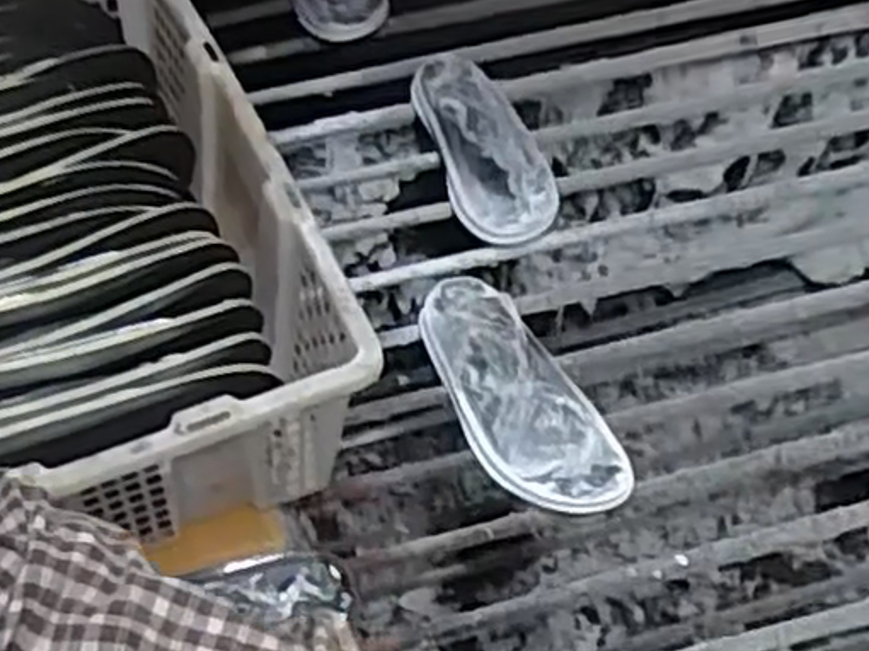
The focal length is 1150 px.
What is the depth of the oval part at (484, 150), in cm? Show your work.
Edges: (447, 54), (522, 246)
True size ≈ 19.4 cm
Size in the image = sqrt((522 - 447)^2 + (246 - 54)^2) = 206 px
Depth = focal length * true size / size in the image = 1150 * 19.4 / 206 = 108.3 cm
